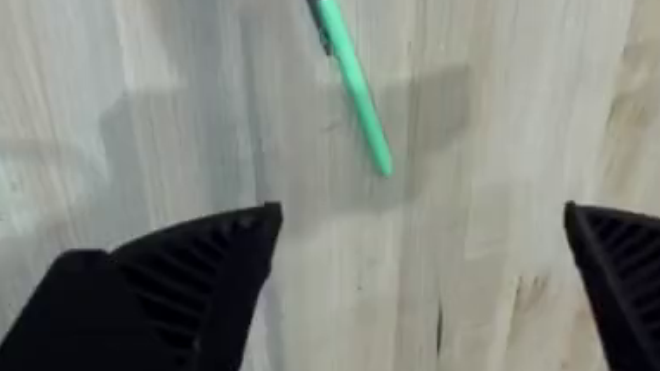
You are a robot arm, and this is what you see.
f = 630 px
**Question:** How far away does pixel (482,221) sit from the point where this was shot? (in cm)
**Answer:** It's about 41 cm away.

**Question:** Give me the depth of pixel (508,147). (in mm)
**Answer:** It's about 388 mm away.

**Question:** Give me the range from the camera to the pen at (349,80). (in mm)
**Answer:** The depth is 337 mm.

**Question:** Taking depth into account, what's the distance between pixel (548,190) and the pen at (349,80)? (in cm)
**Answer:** 17 cm

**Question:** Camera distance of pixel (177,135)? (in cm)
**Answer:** Roughly 34 cm from the viewpoint.

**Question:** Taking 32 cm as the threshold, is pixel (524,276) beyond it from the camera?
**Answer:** yep

